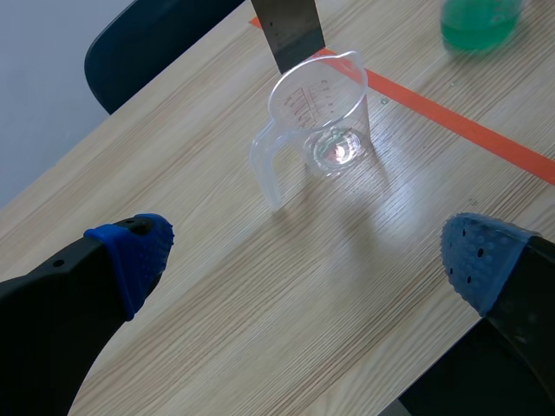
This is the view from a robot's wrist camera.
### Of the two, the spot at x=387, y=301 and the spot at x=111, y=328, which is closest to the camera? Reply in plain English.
Comparing how far the spot at x=387, y=301 and the spot at x=111, y=328 are from the camera, the nearer is the spot at x=111, y=328.

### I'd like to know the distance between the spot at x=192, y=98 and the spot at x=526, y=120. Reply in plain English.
The Euclidean distance from the spot at x=192, y=98 to the spot at x=526, y=120 measures 42.9 cm.

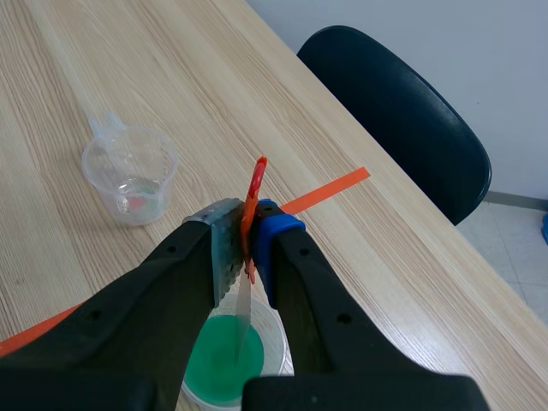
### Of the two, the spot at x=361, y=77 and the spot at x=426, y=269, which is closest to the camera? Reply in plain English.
Comparing how far the spot at x=361, y=77 and the spot at x=426, y=269 are from the camera, the nearer is the spot at x=426, y=269.

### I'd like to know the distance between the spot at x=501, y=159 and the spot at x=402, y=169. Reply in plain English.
The Euclidean distance from the spot at x=501, y=159 to the spot at x=402, y=169 measures 103.8 cm.

